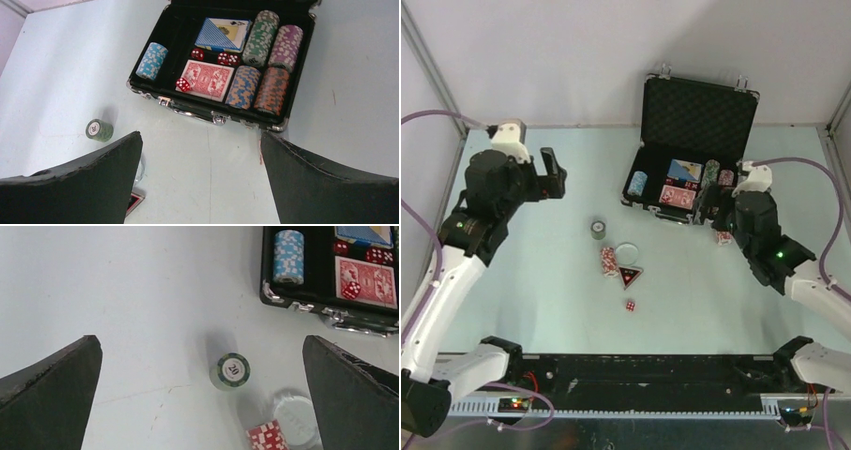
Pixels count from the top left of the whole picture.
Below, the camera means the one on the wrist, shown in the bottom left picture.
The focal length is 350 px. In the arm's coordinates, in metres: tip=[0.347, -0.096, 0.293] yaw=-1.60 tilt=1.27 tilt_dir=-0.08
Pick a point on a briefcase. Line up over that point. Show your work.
Briefcase: pixel (313, 305)
Spot straight below the gripper: (160, 407)
Error right in the image ≈ 0.188 m
Error up in the image ≈ 0.122 m
Image right, in the arm's axes = (cos(yaw), sin(yaw)) = (cos(-1.60), sin(-1.60)) = (-0.029, -1.000)
Image up, in the arm's axes = (-sin(yaw), cos(yaw)) = (1.000, -0.029)
Move = error right · image right + error up · image up = 0.188 · (-0.029, -1.000) + 0.122 · (1.000, -0.029) = (0.117, -0.192) m
Target = tip + move = (0.347, -0.096) + (0.117, -0.192) = (0.464, -0.288) m
Distance to move = √(0.117² + (-0.192)²) = 0.225 m
Already lined up (within 0.02 m)? 0.225 ≥ 0.02, so no
